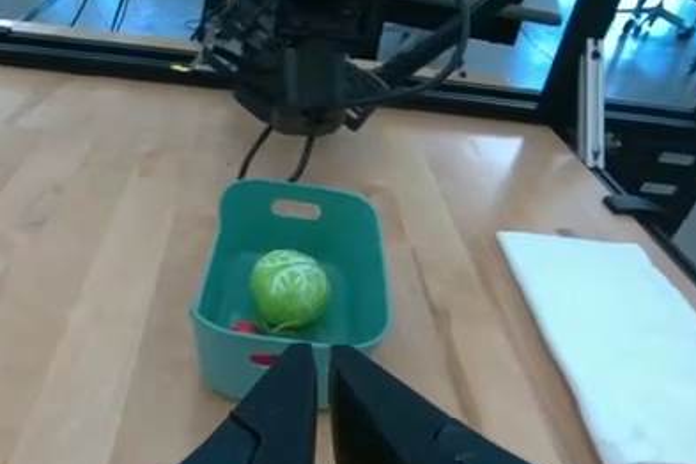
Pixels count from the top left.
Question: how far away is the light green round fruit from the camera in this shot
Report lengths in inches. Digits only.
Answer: 13.0

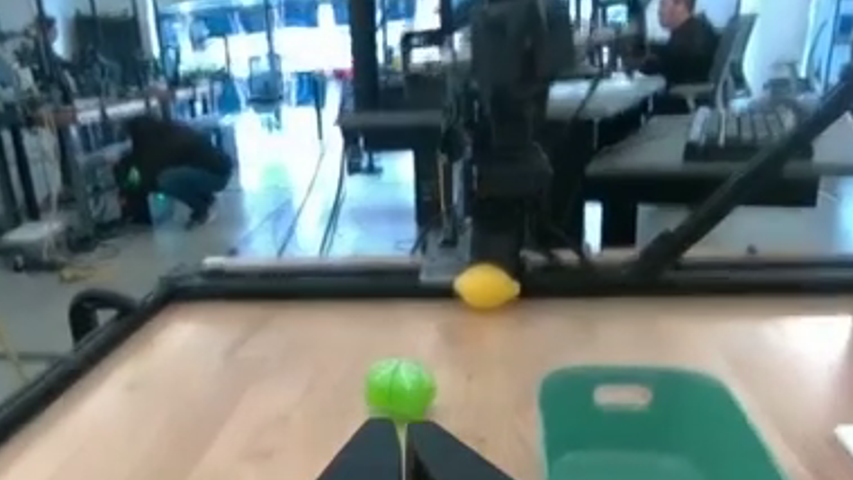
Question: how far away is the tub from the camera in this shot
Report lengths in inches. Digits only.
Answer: 16.5

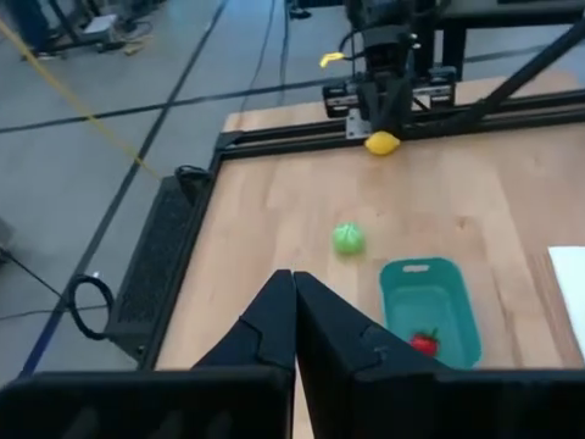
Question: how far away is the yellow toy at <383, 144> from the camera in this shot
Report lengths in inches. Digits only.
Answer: 29.2

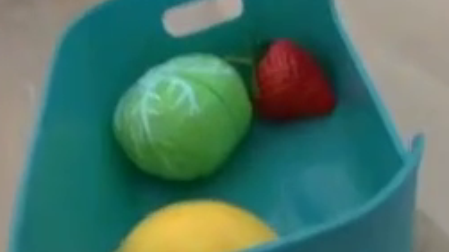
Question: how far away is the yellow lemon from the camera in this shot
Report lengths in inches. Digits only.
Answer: 6.1

